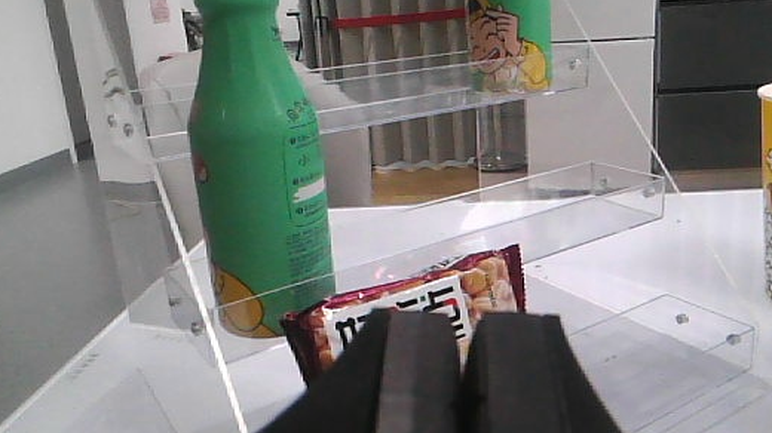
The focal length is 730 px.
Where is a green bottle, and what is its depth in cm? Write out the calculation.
Location: (251, 126)
Endpoints: (191, 140), (317, 122)
Span in the image = √((317 − 191)² + (140 − 122)²) = 127 px
Real span ≈ 6.2 cm
Depth = focal length × real span / span in the image = 730 × 6.2 / 127 = 35.6 cm
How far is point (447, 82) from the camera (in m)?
0.518
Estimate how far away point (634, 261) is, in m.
0.733
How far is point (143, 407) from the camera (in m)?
0.525
